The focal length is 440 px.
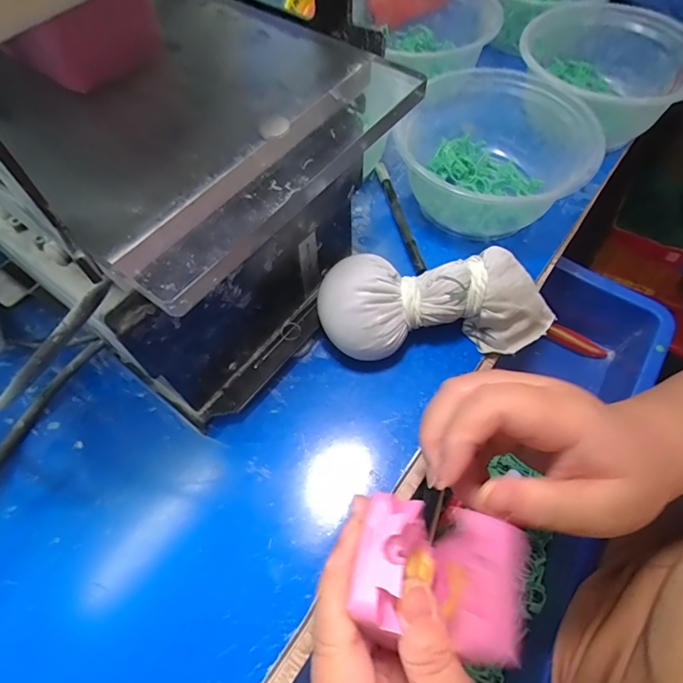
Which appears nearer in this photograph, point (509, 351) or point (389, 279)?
point (389, 279)

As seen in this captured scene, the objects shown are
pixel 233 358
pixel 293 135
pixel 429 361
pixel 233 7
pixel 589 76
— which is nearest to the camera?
pixel 293 135

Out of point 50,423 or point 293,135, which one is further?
point 50,423

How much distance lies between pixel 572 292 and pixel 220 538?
361 mm

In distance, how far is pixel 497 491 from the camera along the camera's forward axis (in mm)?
174

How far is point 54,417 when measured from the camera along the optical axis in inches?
10.65

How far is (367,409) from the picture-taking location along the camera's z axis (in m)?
0.268

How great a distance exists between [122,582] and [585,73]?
0.517 metres

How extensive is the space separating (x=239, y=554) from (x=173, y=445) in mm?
75

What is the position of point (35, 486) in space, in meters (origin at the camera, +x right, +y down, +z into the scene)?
(-0.175, 0.083, 0.252)

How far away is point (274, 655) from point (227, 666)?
22 mm

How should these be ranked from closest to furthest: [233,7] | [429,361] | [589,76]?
[233,7] < [429,361] < [589,76]

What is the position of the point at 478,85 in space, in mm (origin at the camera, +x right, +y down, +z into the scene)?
(102, -191, 330)

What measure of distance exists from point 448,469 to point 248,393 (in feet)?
0.419

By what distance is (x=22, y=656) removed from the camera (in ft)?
0.685

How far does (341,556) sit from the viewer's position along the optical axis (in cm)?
16.2

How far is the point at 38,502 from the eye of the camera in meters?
0.247

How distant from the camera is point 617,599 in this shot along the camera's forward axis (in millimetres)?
264

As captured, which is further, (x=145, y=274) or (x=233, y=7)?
(x=233, y=7)

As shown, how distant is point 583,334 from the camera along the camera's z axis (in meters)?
0.437

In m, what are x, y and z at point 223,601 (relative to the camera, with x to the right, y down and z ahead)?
(-0.059, 0.131, 0.220)

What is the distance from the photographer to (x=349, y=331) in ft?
0.826

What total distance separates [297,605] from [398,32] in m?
0.488
